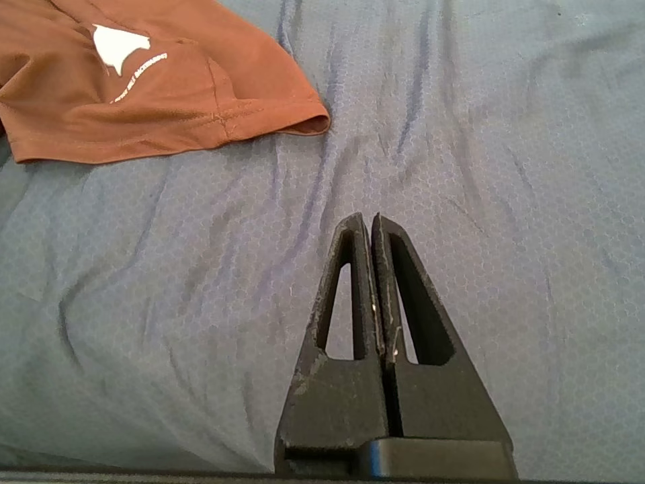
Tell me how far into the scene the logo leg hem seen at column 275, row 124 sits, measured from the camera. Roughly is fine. around 33cm
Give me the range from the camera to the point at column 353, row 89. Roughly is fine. around 38cm
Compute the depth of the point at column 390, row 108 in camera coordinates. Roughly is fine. around 36cm
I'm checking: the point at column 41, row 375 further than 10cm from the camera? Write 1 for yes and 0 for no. 1
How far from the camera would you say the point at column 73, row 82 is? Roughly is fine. around 37cm
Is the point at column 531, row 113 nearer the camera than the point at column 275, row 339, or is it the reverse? the point at column 275, row 339
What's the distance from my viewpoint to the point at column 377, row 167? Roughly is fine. around 32cm
